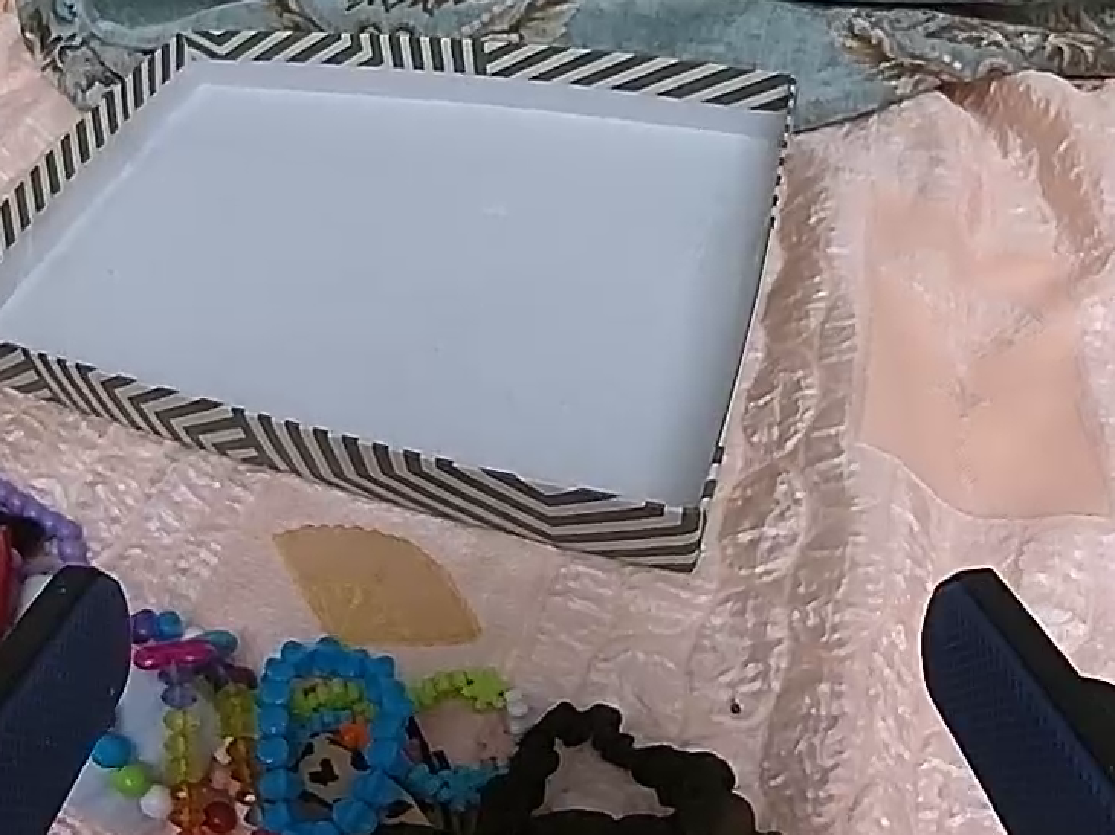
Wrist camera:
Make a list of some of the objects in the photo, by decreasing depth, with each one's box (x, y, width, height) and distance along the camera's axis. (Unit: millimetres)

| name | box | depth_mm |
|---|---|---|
| green beaded bracelet | [411, 667, 99, 44] | 243 |
| blue beaded bracelet | [402, 762, 99, 47] | 219 |

